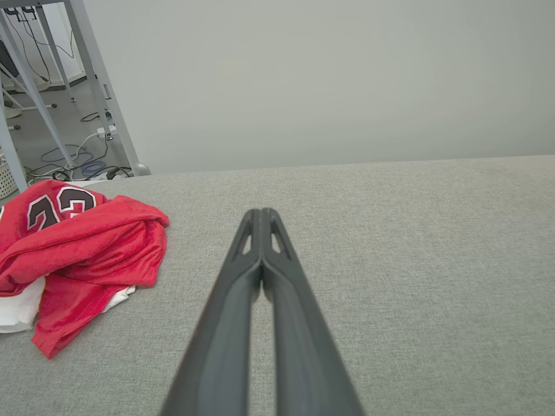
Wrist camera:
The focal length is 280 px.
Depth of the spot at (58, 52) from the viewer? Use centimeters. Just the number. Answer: 209
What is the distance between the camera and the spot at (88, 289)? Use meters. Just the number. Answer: 0.25
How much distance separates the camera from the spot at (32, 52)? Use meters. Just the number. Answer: 1.99
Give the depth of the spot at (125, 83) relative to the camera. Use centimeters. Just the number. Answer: 60
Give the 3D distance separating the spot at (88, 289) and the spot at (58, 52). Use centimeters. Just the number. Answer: 281
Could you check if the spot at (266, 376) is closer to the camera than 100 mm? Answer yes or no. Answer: No
